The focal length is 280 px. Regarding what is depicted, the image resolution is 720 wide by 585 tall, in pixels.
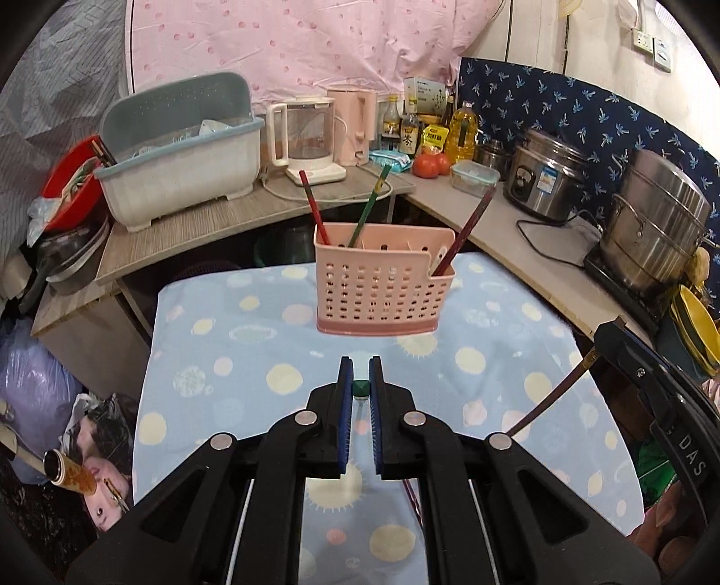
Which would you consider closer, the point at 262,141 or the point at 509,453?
the point at 509,453

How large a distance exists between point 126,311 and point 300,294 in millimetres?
465

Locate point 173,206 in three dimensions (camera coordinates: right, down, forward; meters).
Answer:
(-0.421, -0.193, 0.498)

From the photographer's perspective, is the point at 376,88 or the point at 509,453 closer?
the point at 509,453

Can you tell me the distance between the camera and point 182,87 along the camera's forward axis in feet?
1.39

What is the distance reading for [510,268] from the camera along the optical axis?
1.738 ft

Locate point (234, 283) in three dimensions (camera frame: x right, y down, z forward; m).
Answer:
(-0.228, -0.015, 0.466)

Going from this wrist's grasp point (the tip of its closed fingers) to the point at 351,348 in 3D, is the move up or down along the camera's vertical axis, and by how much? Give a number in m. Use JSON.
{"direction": "down", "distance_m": 0.044}

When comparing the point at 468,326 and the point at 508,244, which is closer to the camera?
the point at 468,326

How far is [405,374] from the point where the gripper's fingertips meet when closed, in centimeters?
24.7

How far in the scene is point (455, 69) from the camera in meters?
0.91

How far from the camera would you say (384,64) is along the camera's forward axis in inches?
30.94

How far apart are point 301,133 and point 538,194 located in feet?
2.25

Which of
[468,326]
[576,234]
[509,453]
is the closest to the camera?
[509,453]

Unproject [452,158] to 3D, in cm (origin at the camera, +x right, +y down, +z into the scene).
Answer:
(33.4, -48.4, 88.1)

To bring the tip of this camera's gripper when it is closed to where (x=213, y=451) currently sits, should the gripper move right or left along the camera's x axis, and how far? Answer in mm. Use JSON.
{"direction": "left", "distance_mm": 40}

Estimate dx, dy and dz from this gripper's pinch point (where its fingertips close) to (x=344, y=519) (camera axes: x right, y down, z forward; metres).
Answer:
(-0.016, 0.200, 0.083)

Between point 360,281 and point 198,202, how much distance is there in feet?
1.53

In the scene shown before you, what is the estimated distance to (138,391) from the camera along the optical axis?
24.11 inches

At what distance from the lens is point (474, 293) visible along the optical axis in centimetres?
49.1

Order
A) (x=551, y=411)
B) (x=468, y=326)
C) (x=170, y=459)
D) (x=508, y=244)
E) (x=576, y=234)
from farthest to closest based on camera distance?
1. (x=576, y=234)
2. (x=508, y=244)
3. (x=468, y=326)
4. (x=551, y=411)
5. (x=170, y=459)

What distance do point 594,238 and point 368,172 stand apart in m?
0.82

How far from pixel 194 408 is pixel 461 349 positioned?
38.6 centimetres

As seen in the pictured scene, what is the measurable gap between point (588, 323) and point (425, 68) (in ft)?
3.74

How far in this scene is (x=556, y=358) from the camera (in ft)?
1.24

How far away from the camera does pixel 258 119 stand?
529 millimetres

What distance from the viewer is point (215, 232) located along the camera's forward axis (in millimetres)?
481
